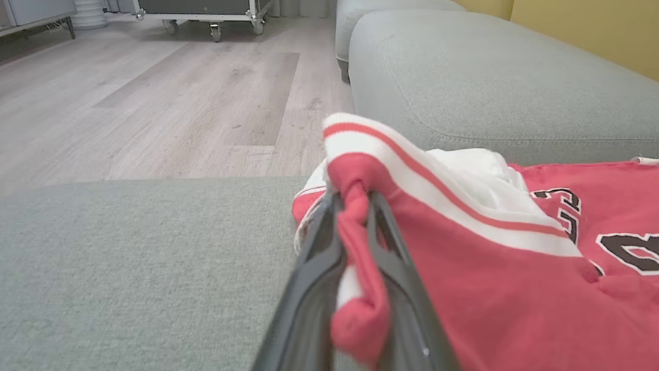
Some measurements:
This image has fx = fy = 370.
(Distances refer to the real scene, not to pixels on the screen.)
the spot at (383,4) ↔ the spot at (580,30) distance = 82 cm
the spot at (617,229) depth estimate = 24 cm
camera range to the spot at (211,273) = 22 cm
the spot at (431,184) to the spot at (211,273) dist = 15 cm
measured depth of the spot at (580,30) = 97 cm
